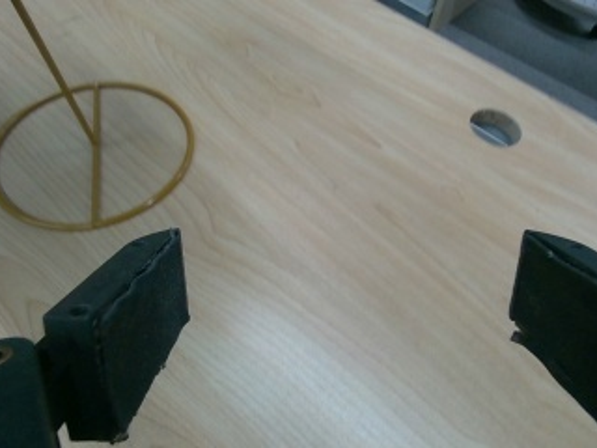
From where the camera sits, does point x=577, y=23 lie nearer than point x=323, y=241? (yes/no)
no
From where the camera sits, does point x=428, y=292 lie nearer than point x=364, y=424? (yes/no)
no
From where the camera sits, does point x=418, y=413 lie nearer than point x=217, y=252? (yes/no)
yes
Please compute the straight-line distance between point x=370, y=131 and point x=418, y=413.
approx. 9.2 inches
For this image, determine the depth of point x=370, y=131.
approx. 14.4 inches
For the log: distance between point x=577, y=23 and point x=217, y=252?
approx. 76.7 inches
